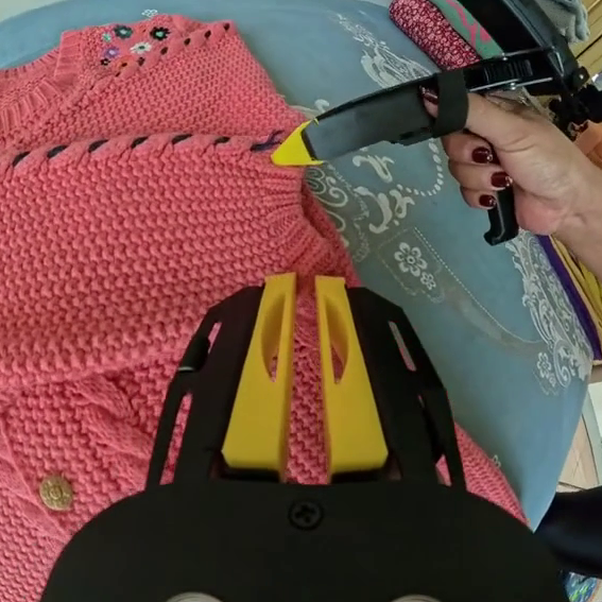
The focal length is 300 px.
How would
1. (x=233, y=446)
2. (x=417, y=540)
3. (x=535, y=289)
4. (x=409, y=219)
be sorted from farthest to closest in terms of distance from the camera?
(x=535, y=289)
(x=409, y=219)
(x=233, y=446)
(x=417, y=540)

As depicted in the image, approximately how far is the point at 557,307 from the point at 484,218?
23.5cm

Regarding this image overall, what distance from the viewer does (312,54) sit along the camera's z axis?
35.3 centimetres

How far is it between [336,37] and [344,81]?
0.15m

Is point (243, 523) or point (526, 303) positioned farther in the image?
point (526, 303)

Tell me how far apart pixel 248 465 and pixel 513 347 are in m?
0.40

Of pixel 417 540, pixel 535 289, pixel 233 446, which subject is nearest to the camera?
pixel 417 540

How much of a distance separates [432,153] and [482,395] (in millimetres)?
344

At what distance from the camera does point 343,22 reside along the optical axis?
43.8 cm

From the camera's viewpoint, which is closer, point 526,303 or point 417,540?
point 417,540

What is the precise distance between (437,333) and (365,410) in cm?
25.0

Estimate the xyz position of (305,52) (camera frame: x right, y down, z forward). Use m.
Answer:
(0.005, -0.366, 0.346)

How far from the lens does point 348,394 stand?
7.8 cm

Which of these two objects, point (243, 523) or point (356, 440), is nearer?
point (243, 523)

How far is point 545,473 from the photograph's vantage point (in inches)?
11.83

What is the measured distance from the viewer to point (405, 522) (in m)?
0.05

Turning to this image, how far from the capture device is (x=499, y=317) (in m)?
0.34

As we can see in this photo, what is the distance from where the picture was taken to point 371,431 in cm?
7.0

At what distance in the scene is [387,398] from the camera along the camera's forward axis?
7.6 centimetres

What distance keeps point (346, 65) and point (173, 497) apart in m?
0.54

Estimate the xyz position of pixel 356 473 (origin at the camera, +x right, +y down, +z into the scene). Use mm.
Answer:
(13, 41, 63)

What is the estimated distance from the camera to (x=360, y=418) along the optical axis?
7.3 cm

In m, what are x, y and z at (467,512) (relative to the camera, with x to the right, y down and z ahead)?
(0.033, 0.043, 0.046)
